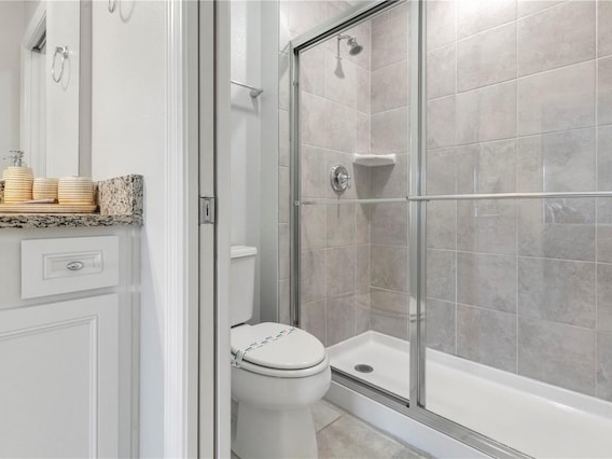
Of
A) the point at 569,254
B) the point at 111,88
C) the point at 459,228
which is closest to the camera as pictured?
the point at 111,88

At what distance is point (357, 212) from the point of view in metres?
2.33

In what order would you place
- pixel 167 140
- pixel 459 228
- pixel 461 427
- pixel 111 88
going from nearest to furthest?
pixel 167 140
pixel 111 88
pixel 461 427
pixel 459 228

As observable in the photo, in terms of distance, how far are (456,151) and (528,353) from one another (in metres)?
1.15

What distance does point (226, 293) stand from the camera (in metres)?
0.86

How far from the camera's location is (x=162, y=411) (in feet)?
2.82

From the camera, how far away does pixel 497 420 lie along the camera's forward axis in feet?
5.41

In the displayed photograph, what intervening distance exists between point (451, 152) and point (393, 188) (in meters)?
0.39

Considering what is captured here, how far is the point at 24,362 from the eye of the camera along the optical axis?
0.80 metres

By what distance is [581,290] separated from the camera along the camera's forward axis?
172 cm

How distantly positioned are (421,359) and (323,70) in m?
1.65

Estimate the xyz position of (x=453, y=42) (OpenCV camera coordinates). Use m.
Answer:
(0.84, -1.07, 2.05)

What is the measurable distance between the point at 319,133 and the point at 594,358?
1774mm

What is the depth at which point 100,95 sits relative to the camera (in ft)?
4.08

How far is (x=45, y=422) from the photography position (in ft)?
2.70

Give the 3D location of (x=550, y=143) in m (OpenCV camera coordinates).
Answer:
(1.21, -0.42, 1.78)

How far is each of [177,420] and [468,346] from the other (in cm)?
177

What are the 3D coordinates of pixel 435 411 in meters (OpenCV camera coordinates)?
(0.56, 0.79, 1.56)

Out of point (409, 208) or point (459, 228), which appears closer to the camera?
point (409, 208)

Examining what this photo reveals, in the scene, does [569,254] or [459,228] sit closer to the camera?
[569,254]

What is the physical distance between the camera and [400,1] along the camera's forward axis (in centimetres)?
159

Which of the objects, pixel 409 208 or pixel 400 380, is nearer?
pixel 409 208

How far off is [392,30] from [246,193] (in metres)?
1.29
